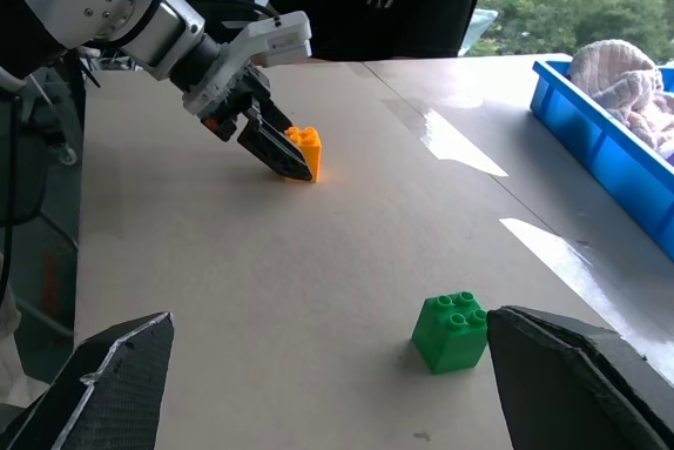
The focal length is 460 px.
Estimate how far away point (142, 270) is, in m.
0.328
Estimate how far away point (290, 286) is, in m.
0.328
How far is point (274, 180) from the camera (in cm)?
42.3
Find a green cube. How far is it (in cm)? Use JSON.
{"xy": [450, 330], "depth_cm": 25.9}
